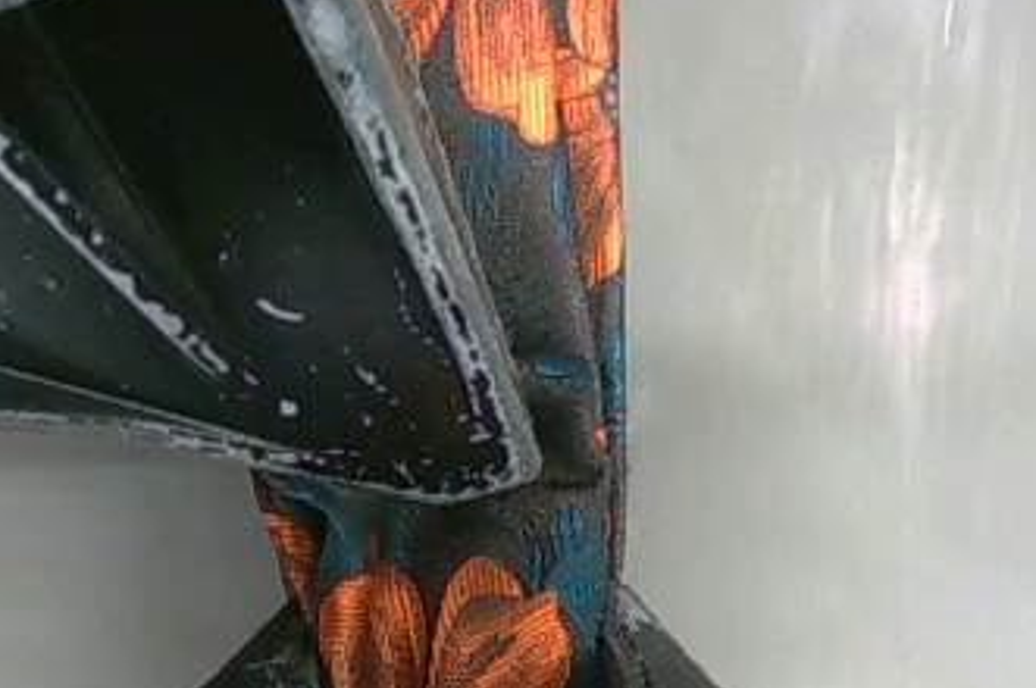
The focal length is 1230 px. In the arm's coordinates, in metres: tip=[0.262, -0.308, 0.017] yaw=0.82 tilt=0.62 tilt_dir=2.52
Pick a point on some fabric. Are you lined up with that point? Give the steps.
Fabric: at (455, 614)
Going straight down, the gripper lands at: (468, 618)
Error right in the image ≈ 0.002 m
Error up in the image ≈ 0.011 m
Image right, in the arm's axes = (cos(yaw), sin(yaw)) = (cos(0.82), sin(0.82)) = (0.682, 0.731)
Image up, in the arm's axes = (-sin(yaw), cos(yaw)) = (-0.731, 0.682)
Move = error right × image right + error up × image up = 0.002 × (0.682, 0.731) + 0.011 × (-0.731, 0.682) = (-0.007, 0.009) m
Target = tip + move = (0.262, -0.308) + (-0.007, 0.009) = (0.255, -0.299) m
Distance to move = √((-0.007)² + 0.009²) = 0.011 m
Lined up (within 0.02 m)? 0.011 < 0.02, so yes
